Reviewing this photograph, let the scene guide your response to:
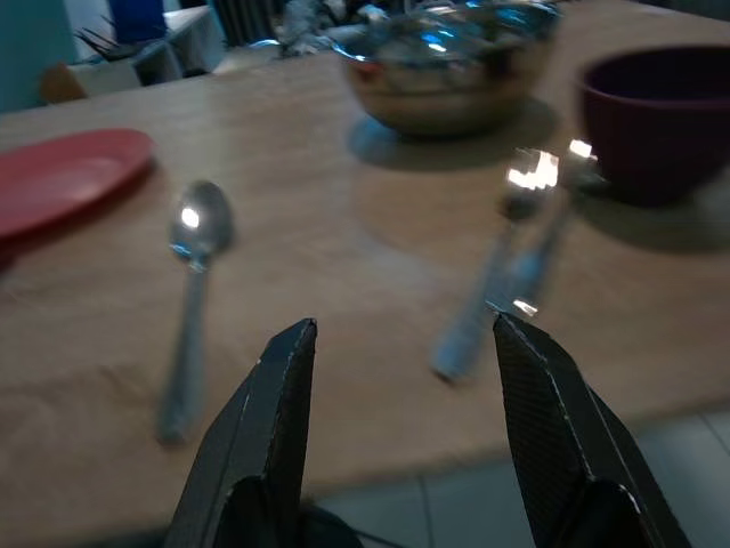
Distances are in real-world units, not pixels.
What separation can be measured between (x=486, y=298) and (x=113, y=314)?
20.3 cm

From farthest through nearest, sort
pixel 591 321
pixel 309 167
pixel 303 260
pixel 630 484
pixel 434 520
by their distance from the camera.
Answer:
1. pixel 434 520
2. pixel 309 167
3. pixel 303 260
4. pixel 591 321
5. pixel 630 484

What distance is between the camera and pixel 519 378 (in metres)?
0.091

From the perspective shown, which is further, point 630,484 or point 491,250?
point 491,250

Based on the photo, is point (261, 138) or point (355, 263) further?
point (261, 138)

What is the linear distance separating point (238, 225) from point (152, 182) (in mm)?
133

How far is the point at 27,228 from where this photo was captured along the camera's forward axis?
0.356 metres

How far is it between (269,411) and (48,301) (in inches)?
10.93

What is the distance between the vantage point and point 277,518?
0.234 feet

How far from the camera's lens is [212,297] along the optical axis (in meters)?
0.257

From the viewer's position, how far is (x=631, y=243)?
236 mm

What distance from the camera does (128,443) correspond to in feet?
0.620

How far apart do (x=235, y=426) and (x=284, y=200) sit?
0.282m

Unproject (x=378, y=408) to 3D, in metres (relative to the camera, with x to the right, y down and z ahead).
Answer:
(0.004, 0.052, 0.181)

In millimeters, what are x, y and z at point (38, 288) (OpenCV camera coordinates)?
(-213, 10, 300)

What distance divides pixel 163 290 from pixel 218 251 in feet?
0.135

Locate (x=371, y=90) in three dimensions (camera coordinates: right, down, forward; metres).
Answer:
(0.002, -0.141, 0.363)

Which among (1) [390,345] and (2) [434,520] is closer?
(1) [390,345]

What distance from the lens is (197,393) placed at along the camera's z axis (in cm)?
20.3

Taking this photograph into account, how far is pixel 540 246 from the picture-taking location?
0.812ft

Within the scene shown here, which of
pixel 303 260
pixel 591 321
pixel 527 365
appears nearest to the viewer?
pixel 527 365

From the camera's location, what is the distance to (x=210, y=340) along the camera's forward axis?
22.8cm

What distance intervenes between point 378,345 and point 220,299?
9.7 centimetres
